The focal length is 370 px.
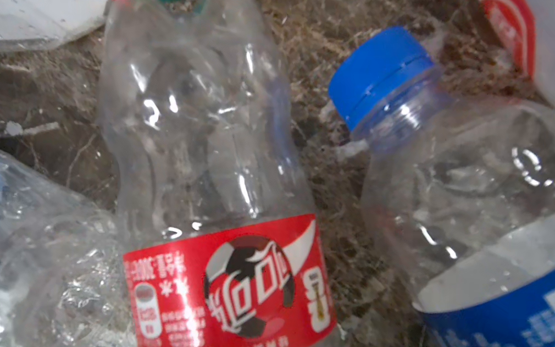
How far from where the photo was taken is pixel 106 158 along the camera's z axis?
0.157 meters

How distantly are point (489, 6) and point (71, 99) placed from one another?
0.164 m

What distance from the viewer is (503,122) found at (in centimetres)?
10.0

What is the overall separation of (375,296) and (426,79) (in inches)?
2.91

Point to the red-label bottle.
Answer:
[225, 221]

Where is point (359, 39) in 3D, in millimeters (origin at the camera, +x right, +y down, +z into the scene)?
(31, -48, 152)

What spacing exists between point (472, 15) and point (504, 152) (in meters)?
0.072

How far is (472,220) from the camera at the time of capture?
0.098m

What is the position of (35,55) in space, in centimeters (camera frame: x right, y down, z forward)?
(-11.3, -5.1, 16.7)

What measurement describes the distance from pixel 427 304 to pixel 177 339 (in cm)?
6.8

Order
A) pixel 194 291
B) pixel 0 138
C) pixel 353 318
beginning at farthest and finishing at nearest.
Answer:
1. pixel 0 138
2. pixel 353 318
3. pixel 194 291

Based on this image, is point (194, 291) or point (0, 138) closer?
point (194, 291)

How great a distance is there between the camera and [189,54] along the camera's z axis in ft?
0.330

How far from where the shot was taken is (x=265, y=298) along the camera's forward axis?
8.8 centimetres

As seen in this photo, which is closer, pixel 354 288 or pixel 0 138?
pixel 354 288

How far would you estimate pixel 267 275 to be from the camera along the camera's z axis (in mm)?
89

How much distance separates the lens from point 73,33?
14.1cm

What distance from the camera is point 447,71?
147mm
